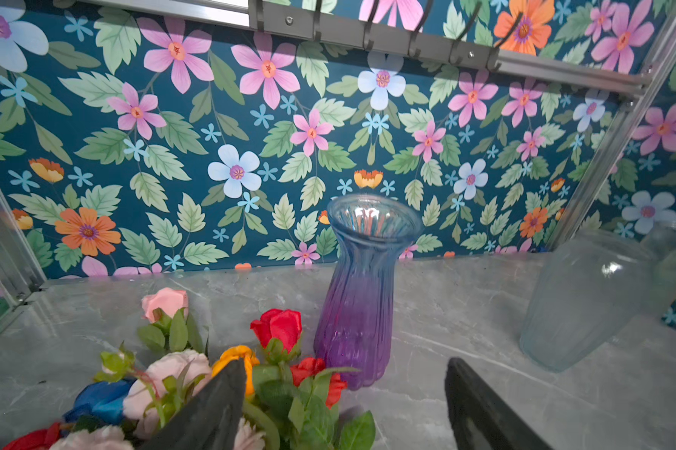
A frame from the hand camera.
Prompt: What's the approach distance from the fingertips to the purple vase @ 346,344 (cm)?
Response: That'd be 15 centimetres.

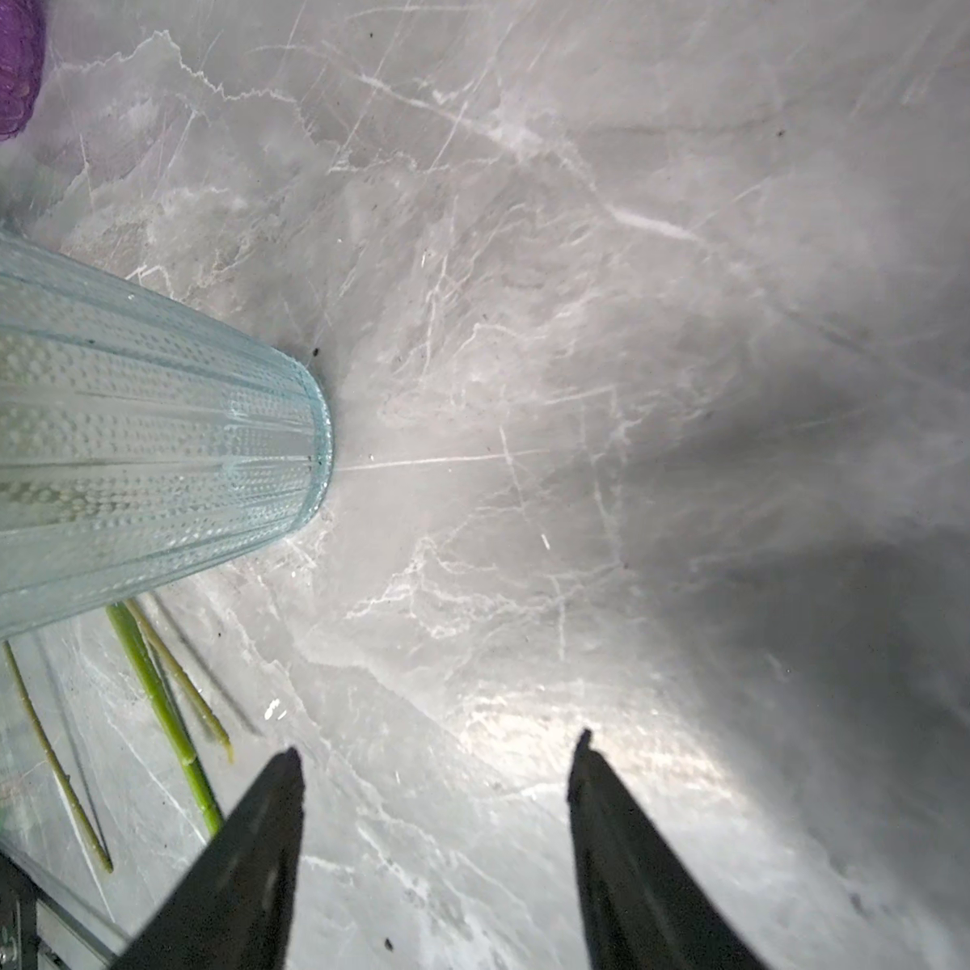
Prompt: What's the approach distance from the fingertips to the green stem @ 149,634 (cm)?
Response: That'd be 14 centimetres.

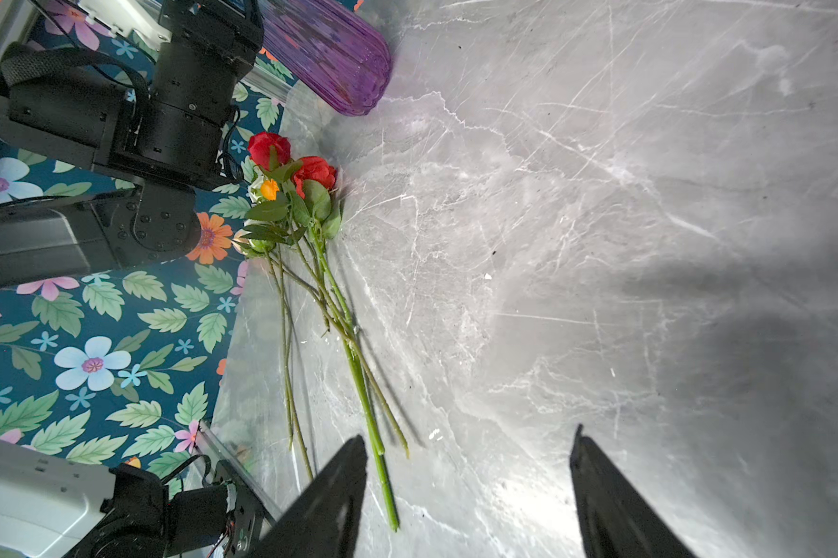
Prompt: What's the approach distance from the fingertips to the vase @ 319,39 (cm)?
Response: That'd be 37 centimetres.

